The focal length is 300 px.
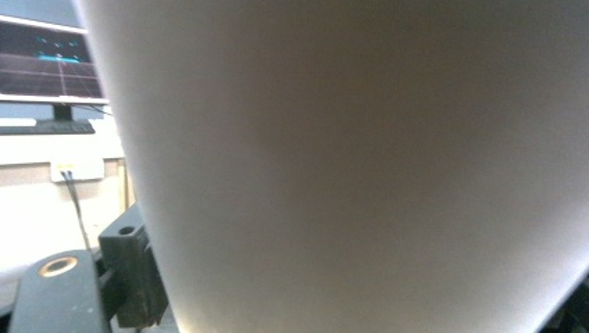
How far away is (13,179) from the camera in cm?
111.6

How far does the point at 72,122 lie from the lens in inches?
58.74

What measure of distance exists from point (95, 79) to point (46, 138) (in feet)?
1.417

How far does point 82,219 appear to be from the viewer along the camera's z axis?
132.1 centimetres

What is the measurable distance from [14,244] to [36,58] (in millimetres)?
809

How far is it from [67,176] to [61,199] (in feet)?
0.372

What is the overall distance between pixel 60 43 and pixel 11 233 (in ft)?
2.821

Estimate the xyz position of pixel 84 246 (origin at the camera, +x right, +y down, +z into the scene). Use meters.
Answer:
(-0.960, 0.363, 1.362)

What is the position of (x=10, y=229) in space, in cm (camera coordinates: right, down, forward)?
(-110.7, 24.5, 116.6)

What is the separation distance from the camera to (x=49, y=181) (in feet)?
3.914

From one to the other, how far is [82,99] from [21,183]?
1.739 feet

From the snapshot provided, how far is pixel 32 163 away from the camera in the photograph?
3.748 ft

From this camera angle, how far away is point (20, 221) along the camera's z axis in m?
1.178

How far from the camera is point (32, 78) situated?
4.406 ft

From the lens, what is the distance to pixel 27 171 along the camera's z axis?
1137 mm

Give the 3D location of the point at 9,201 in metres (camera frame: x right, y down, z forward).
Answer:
(-1.082, 0.133, 1.134)

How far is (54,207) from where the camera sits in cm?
123.4
